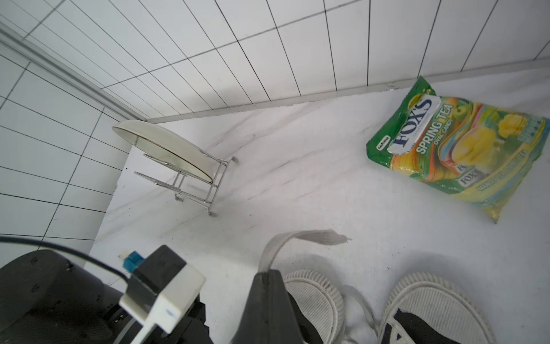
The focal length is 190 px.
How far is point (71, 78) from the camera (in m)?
0.53
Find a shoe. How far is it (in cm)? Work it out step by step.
Position in the image: (316, 295)
Edges: (301, 312), (342, 297)
Size in pixels = √((342 − 301)² + (312 − 297)²) = 44 px
Real size ≈ 5.7 cm
Depth = focal length × real size / size in pixels = 190 × 5.7 / 44 = 24.6 cm
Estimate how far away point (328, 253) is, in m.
0.29
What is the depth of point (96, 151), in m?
0.60
